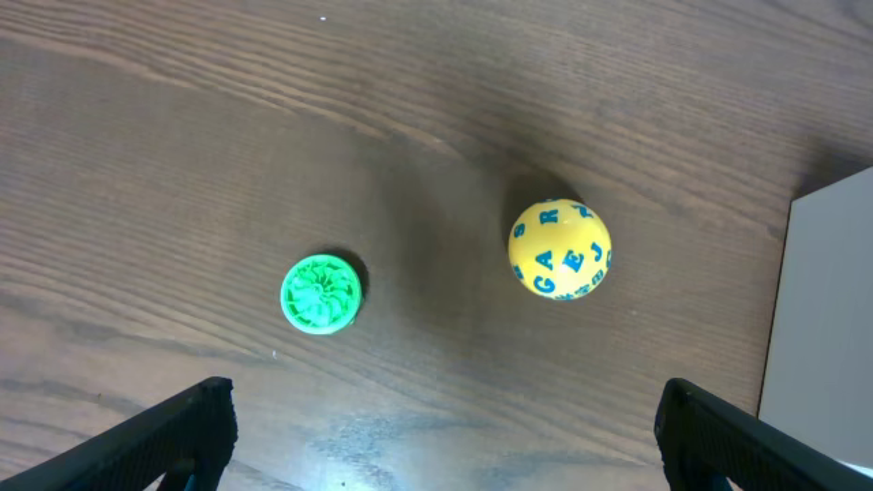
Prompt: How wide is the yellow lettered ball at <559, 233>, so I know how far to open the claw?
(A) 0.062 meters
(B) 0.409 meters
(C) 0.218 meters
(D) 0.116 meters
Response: A

